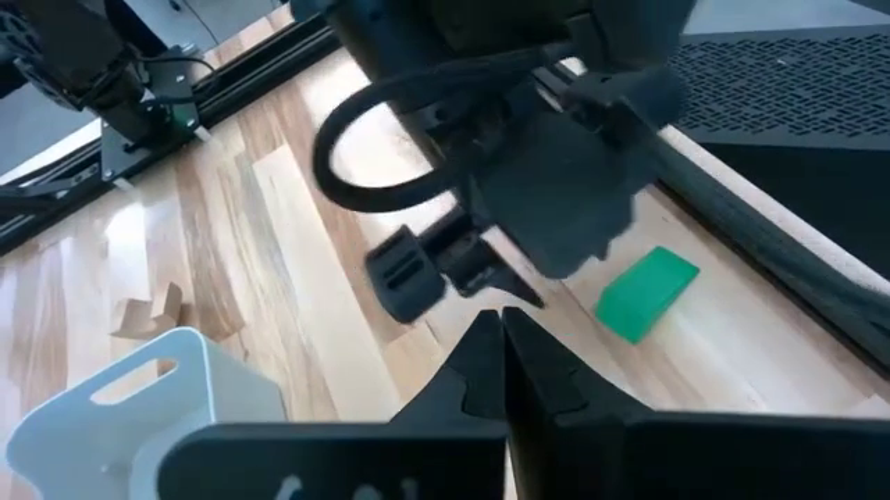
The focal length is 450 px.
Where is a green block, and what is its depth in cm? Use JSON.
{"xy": [644, 290], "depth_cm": 27.6}
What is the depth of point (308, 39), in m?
0.53
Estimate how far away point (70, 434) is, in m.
0.28
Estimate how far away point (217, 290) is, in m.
0.39
